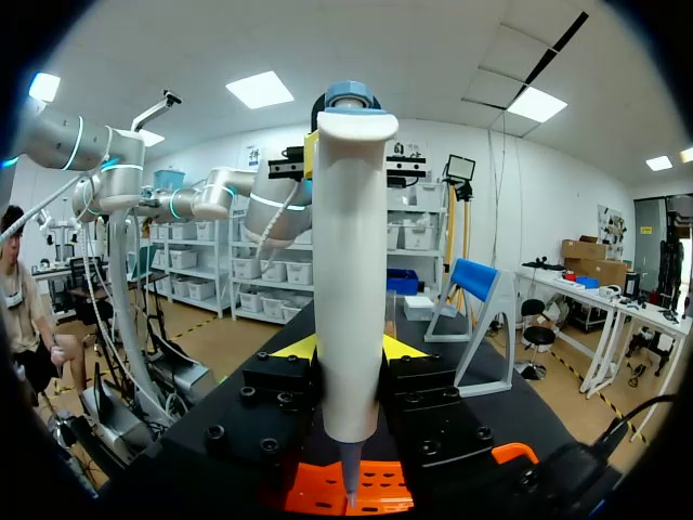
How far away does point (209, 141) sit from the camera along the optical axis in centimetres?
298.3

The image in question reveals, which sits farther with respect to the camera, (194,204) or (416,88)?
(416,88)

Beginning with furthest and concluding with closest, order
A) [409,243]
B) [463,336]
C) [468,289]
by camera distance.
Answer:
[409,243], [463,336], [468,289]

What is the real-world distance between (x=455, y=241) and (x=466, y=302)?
2.11 metres

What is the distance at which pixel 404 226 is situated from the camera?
2.07 metres

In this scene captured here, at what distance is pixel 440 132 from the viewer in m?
2.49

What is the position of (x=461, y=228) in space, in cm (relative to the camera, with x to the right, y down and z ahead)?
(132.3, -29.7, 250.2)

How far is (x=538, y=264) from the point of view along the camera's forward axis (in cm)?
186.4

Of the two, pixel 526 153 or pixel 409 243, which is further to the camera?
pixel 526 153

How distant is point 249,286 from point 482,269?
9.529 feet

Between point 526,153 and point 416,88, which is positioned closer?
point 416,88

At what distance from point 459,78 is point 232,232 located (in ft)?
9.69

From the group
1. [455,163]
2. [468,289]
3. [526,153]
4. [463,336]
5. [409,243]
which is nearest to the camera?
[468,289]

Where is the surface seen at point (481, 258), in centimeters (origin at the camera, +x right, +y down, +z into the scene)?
(161.7, 6.8, 251.7)

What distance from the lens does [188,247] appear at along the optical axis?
306.3cm

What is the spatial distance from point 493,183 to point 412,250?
156.5 cm

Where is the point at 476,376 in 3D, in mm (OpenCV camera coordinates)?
(302, 297, 430)

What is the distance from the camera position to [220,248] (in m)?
2.88

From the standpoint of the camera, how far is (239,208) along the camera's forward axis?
2395 millimetres

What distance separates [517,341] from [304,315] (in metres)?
2.44

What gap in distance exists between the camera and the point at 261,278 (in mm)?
2443

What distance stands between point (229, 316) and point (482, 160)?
3.83 meters

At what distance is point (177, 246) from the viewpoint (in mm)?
2952
